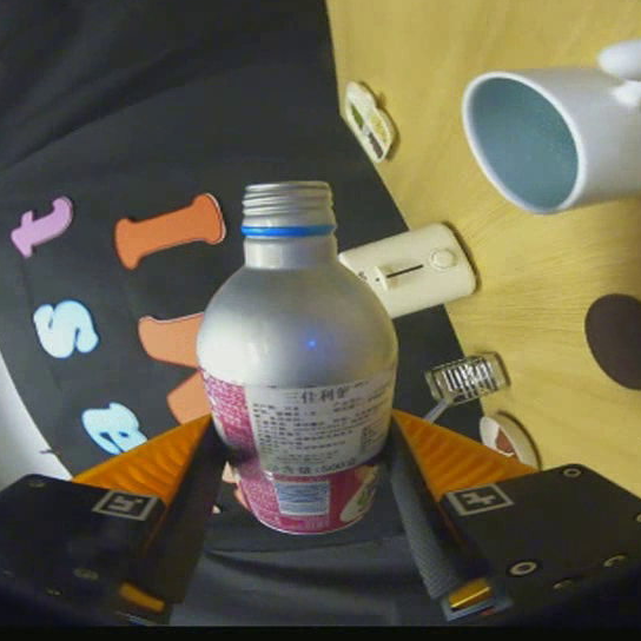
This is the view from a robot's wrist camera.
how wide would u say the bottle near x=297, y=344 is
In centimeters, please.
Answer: 6 cm.
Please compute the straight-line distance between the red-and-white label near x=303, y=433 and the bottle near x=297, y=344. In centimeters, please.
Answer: 3 cm.
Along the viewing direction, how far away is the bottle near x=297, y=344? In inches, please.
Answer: 4 in.
